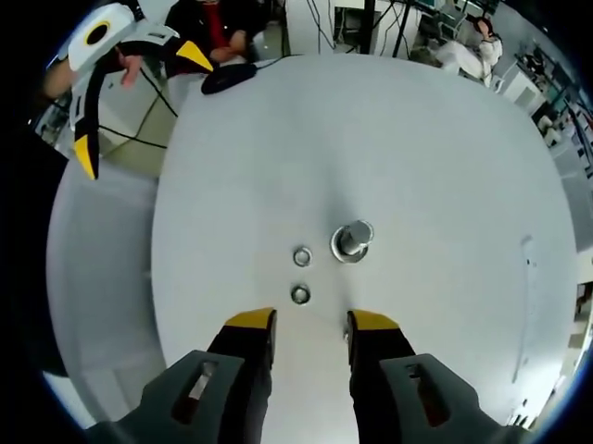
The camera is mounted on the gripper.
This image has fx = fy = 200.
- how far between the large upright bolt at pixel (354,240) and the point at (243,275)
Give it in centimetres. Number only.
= 12.3
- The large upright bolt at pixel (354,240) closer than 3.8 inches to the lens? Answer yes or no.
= No.
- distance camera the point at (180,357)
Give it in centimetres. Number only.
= 17.0
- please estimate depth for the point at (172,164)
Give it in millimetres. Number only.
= 240
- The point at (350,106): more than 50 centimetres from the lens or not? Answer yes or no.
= No.
